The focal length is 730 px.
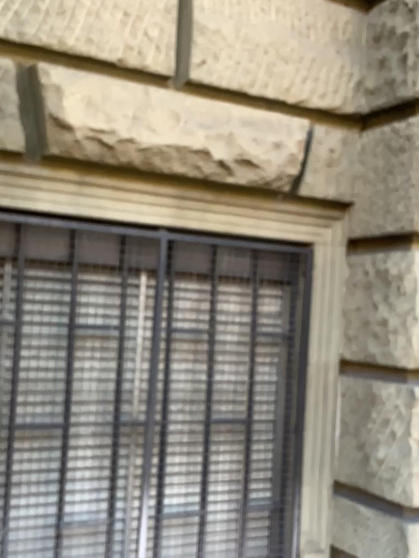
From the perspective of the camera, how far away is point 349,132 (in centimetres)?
300

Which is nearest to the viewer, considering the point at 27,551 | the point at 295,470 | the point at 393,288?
the point at 27,551

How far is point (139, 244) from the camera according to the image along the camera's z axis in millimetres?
2822

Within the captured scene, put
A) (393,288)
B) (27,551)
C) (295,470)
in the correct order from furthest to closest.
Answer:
(295,470), (393,288), (27,551)

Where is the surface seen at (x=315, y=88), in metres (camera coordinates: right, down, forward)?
(0.43, -0.77, 2.99)

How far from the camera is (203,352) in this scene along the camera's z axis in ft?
9.87

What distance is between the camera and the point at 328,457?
3059mm

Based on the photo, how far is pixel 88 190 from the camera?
8.56 ft

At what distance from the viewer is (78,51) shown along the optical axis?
2514 mm

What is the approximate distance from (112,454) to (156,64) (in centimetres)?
147

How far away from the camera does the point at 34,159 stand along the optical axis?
8.09ft

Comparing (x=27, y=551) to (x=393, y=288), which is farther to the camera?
(x=393, y=288)

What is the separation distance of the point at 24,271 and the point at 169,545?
4.14ft

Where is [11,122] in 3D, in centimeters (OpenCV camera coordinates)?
(-65, -51, 240)

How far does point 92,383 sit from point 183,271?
1.86ft

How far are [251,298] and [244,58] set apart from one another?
3.17 ft

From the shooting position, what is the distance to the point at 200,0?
275 cm

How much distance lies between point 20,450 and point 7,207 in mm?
871

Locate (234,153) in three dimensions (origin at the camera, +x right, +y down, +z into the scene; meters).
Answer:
(0.09, -0.46, 2.71)

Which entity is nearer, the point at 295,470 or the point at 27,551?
the point at 27,551

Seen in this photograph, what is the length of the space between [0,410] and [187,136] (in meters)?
1.17

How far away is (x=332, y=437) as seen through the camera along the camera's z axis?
306 cm
